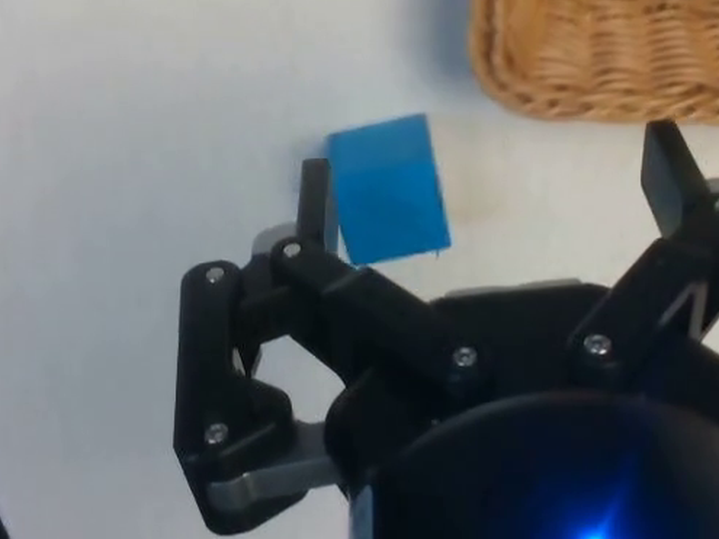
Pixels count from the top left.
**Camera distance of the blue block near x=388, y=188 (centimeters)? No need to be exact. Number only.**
39

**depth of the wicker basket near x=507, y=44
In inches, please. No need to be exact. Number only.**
14

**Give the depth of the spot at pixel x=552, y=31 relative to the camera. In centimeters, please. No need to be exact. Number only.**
38

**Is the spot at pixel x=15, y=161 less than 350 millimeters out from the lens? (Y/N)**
N

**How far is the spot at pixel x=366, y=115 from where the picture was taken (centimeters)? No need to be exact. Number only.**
43

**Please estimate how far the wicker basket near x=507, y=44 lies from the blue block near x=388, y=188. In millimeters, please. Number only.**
80

